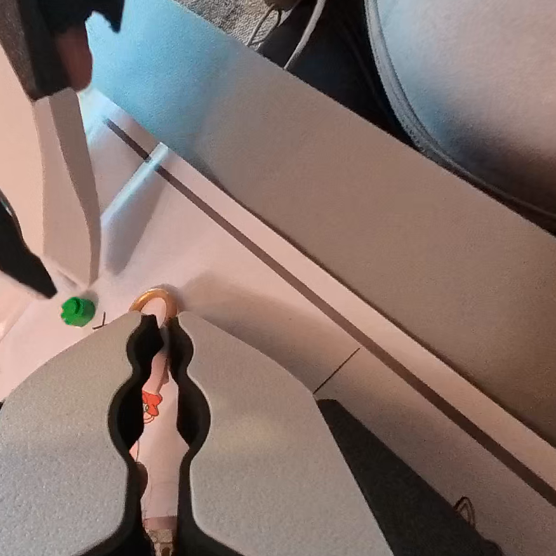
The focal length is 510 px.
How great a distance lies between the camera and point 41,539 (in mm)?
60

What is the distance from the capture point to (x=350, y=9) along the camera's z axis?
294 millimetres

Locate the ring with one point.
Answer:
(149, 297)

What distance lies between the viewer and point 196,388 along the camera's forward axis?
0.095 m

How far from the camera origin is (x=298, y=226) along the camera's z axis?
14.4 cm

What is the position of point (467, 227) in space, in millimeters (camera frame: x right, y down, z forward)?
(39, -9, 128)

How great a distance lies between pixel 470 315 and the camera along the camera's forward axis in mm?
120

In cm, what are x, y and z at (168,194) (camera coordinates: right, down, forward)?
(-3.7, -2.6, 16.6)

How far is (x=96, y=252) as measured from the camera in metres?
0.145

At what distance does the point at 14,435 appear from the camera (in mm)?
76

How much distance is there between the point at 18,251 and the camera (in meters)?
0.141
